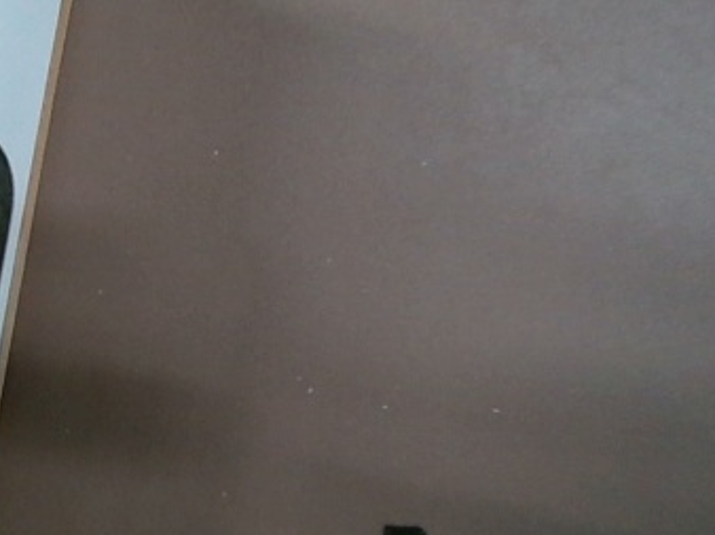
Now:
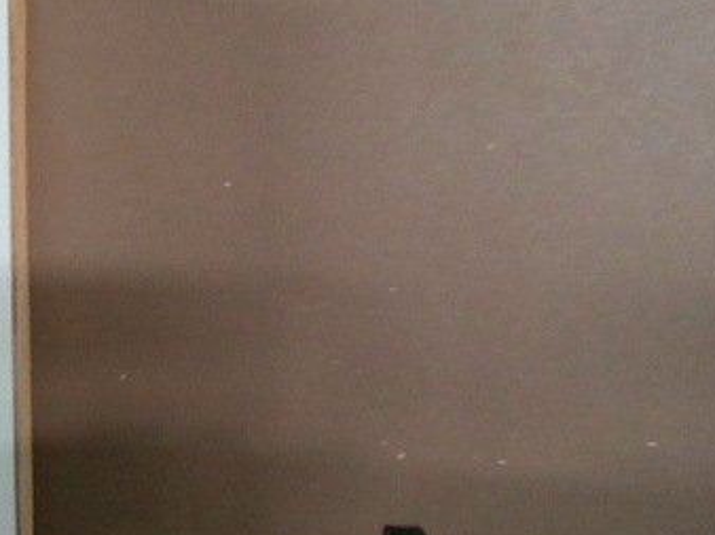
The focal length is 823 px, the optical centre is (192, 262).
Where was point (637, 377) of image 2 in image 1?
[496, 359]
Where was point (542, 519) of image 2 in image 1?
[406, 454]
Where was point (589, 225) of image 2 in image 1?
[484, 238]
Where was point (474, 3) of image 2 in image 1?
[434, 51]
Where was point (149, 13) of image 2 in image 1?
[178, 1]
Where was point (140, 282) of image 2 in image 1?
[129, 218]
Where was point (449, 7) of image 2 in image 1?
[415, 50]
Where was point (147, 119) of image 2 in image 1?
[160, 86]
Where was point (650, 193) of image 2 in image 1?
[532, 223]
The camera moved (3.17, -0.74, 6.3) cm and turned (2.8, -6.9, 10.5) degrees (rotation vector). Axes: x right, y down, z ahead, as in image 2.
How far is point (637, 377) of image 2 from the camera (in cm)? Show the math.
Match in image 1: (496, 359)
Lens distortion: small
Corrected for the turn = (496, 359) rotated by (-2.8, 6.9, -10.5) degrees = (634, 336)
Disparity in y = 336 - 377 = -41 px
Pixels from centre = 336 - 262 = 74 px
Depth = (focal length * move down - pixels from centre * move ahead) / disparity = (823 * (-0.74) - 74 * 6.3) / (-41) = (-609.02 - 466.2) / (-41) = -1075.22 / (-41) = 26.2 cm
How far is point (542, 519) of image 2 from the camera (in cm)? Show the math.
Match in image 1: (406, 454)
Lens distortion: small
Corrected for the turn = (406, 454) rotated by (-2.8, 6.9, -10.5) degrees = (556, 452)
Disparity in y = 452 - 519 = -67 px
Pixels from centre = 452 - 262 = 190 px
Depth = (focal length * move down - pixels from centre * move ahead) / disparity = (823 * (-0.74) - 190 * 6.3) / (-67) = (-609.02 - 1197) / (-67) = -1806.02 / (-67) = 27.0 cm
